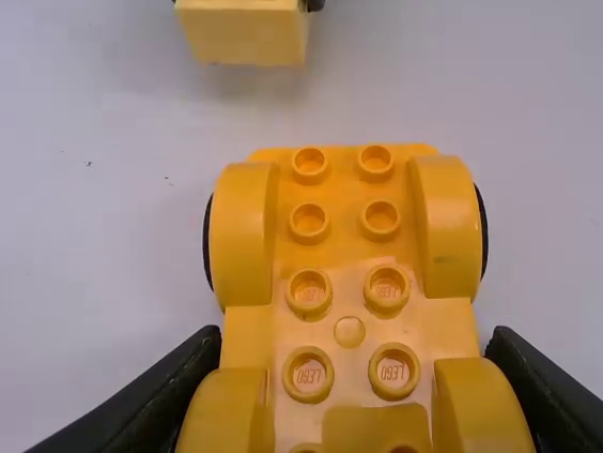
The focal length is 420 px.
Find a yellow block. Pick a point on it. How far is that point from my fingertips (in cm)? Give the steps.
Where the fingertips would meet: pixel (353, 351), depth ≈ 9.5 cm
Yellow block: pixel (241, 13), depth ≈ 10.8 cm
Forward = object depth - fingertip depth = 10.8 - 9.5 = 1.3 cm
Right of the fingertips ≈ -2.9 cm
Down from the fingertips ≈ -8.3 cm
Distance = sqrt(forward^2 + right^2 + down^2) = sqrt(1.3^2 + (-2.9)^2 + (-8.3)^2) = 8.9 cm
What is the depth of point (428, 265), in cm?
8.6
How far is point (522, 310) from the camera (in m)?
0.107
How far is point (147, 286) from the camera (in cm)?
11.0
